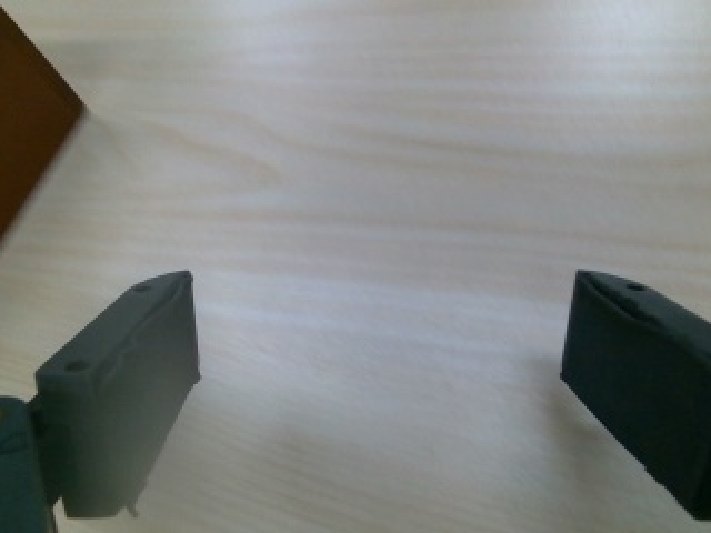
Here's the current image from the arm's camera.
What distance separates pixel (574, 480) from the camera?
Answer:
0.106 meters.
Where along the depth axis is pixel (685, 23), counting from the camera?
Answer:
It's about 0.161 meters away.
Farther one, pixel (12, 245) or pixel (636, 243)?
Answer:
Pixel (12, 245), it's more distant.
Tell me the distance between pixel (149, 265) and pixel (327, 296).
Answer:
They're about 0.061 meters apart.
Given 0.06 meters, is pixel (521, 425) nearer the camera than that?
Answer:
No.
